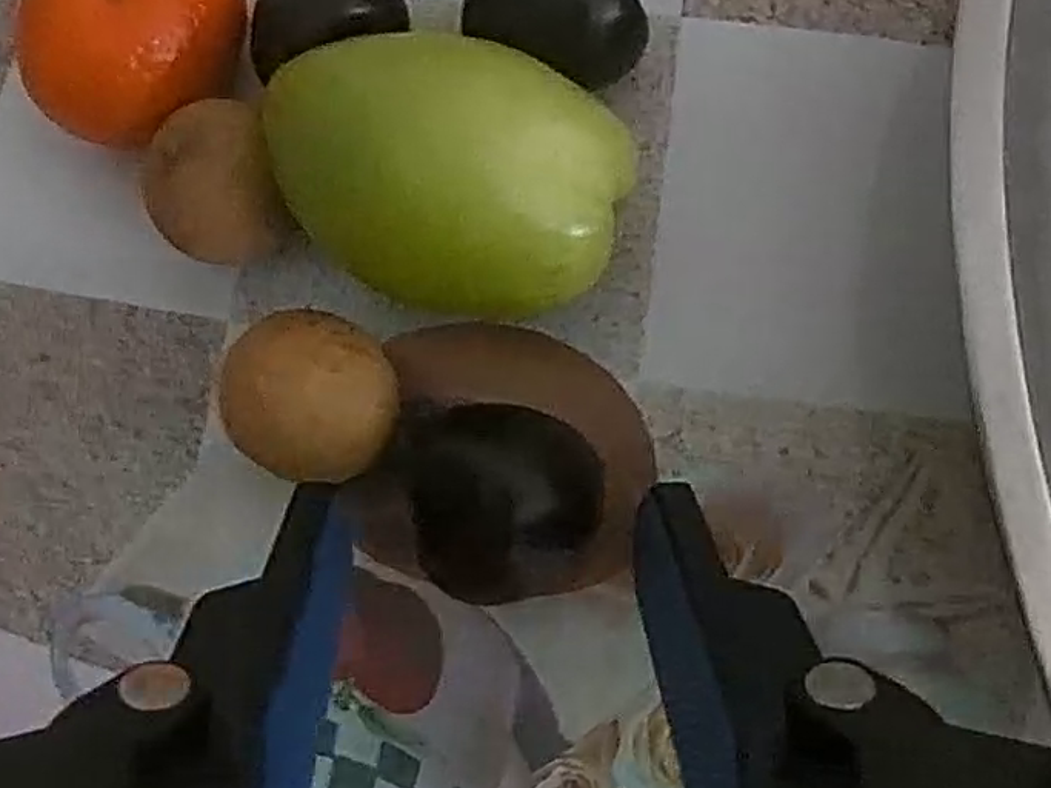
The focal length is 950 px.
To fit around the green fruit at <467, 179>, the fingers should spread 3.6 centimeters.
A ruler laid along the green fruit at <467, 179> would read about 5.2 centimeters.
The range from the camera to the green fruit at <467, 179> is 11.6 centimeters.
